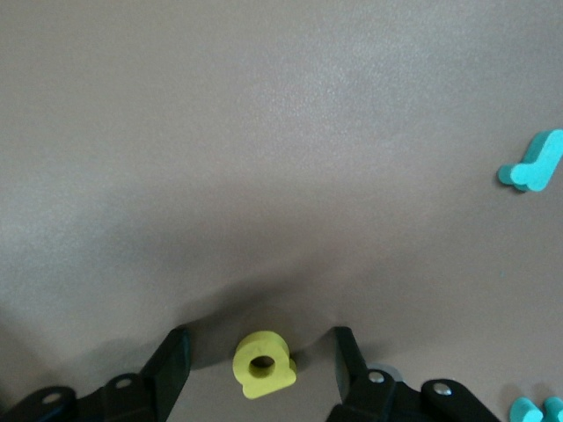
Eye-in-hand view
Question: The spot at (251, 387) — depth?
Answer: 5.7in

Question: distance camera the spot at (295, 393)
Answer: 6.1in

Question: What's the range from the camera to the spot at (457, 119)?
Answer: 5.4in

